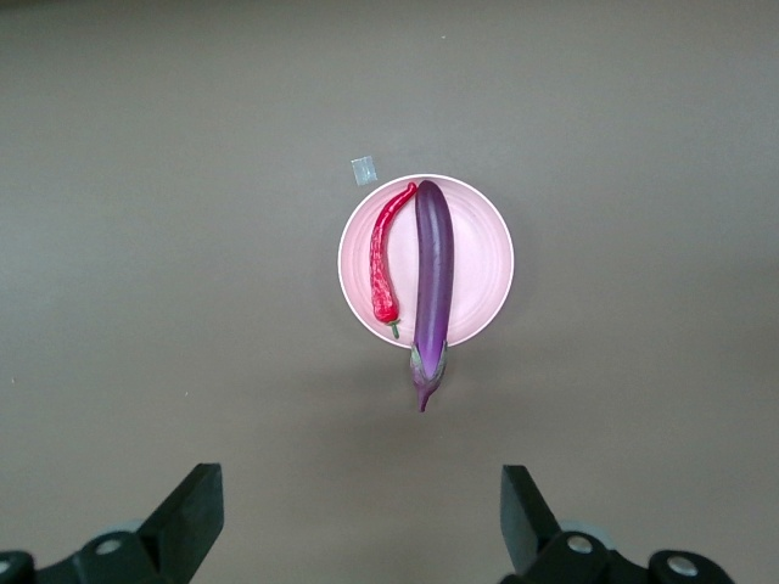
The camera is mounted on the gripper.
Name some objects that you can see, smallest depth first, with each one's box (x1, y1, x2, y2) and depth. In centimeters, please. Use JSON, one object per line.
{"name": "purple eggplant", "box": [410, 180, 454, 411], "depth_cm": 51.0}
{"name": "red chili pepper", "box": [370, 182, 417, 338], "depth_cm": 53.4}
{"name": "pink plate", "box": [338, 174, 514, 348], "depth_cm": 54.6}
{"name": "clear tape piece", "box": [352, 156, 377, 186], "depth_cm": 55.0}

